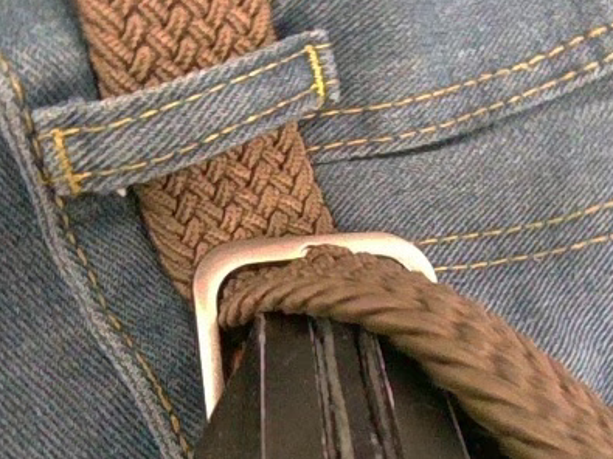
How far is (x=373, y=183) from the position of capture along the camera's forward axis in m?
0.10

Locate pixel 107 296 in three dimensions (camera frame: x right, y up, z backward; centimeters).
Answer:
(-3.1, -1.0, -9.2)

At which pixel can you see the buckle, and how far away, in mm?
(207,317), 84 mm

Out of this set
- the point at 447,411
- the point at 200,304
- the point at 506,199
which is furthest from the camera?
the point at 506,199

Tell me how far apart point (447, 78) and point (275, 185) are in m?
0.04

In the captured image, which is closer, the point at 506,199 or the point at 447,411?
the point at 447,411

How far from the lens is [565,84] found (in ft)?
0.37

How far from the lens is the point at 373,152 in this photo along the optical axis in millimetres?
104

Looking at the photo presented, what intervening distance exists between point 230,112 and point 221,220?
0.65 inches

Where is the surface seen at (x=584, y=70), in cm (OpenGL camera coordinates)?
(5.0, 2.9, -11.3)

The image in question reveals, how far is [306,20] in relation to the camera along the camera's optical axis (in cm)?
10.2

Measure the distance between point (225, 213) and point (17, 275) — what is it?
0.03 m

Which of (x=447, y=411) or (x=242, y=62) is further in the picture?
(x=242, y=62)

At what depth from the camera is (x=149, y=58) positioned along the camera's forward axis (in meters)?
0.09

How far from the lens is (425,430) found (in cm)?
6.1

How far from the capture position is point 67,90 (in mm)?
90

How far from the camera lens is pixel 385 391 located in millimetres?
64

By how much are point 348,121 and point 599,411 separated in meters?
0.06
